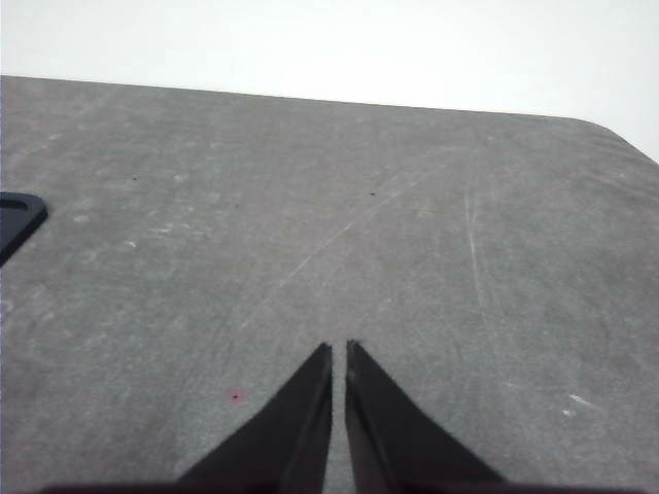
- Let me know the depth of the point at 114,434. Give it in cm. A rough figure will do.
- Maybe 23 centimeters.
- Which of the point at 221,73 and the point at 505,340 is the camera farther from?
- That would be the point at 221,73.
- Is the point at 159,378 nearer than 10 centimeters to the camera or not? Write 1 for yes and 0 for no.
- 0
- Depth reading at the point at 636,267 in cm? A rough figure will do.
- Around 39 centimeters.
